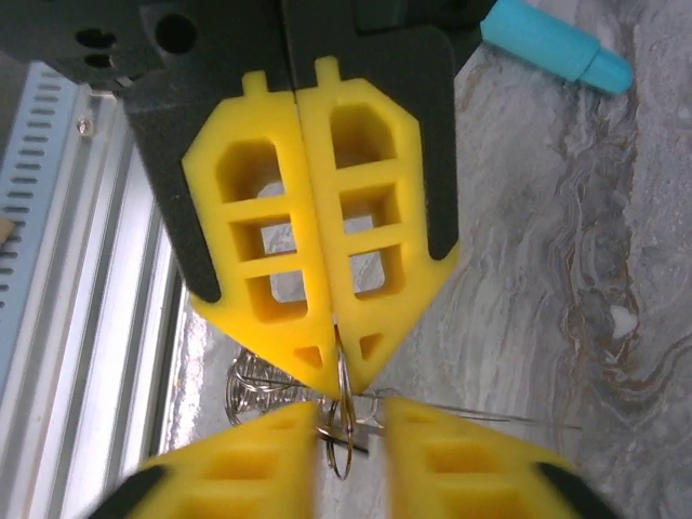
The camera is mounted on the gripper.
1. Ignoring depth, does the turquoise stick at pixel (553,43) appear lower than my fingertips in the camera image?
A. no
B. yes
A.
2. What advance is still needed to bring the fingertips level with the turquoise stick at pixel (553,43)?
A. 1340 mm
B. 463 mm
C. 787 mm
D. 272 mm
D.
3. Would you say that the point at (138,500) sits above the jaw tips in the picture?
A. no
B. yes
A.
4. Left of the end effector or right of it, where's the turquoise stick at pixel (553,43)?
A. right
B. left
A.
